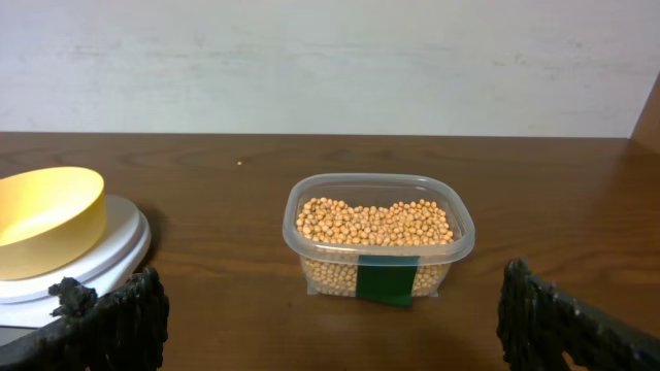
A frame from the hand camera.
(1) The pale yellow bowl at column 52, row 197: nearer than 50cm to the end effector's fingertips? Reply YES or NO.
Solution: YES
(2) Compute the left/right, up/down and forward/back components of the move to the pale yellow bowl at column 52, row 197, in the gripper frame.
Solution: 27.1cm left, 7.6cm down, 21.7cm forward
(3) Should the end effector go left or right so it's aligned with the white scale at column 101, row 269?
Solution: left
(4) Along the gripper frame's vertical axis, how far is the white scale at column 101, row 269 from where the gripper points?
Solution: 11.1cm down
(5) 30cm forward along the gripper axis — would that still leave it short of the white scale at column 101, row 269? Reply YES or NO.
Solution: NO
